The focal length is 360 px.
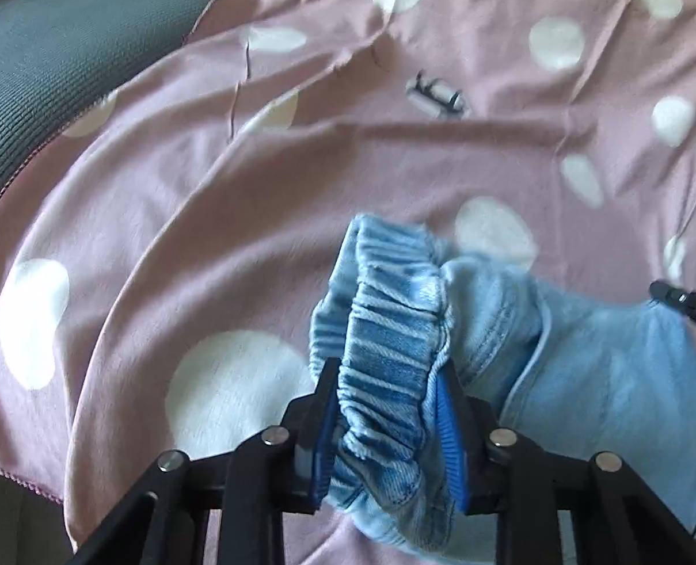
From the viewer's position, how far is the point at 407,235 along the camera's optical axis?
0.135 metres

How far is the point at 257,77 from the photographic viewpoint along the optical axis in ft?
0.715

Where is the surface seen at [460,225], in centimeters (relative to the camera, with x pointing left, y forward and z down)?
(-7.5, 22.5, -3.8)

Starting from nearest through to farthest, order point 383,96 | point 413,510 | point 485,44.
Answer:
point 413,510, point 383,96, point 485,44

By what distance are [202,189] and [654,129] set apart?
1.605 ft

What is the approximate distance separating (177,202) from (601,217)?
38.8cm

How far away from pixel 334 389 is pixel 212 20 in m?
0.389

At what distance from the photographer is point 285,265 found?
0.554ft

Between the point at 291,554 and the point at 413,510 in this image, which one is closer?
the point at 413,510

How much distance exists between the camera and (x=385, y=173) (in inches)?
8.90

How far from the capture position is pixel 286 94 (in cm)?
20.7

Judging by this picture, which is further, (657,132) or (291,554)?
(657,132)

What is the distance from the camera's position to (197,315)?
0.142 meters

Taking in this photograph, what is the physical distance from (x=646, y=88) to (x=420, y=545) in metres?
0.516

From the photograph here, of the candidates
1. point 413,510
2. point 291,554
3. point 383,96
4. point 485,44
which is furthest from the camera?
point 485,44

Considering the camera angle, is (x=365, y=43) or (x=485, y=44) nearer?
(x=365, y=43)

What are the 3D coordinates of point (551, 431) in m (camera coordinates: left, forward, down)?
(-0.090, 0.129, 0.068)

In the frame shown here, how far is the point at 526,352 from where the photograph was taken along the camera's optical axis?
5.40 inches

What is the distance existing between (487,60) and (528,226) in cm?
22.0

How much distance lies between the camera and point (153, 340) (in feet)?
0.422

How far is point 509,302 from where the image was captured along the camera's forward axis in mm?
136

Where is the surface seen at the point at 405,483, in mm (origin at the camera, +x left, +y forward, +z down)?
(-17, 99, 64)

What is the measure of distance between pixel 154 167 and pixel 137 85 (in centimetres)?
11.2
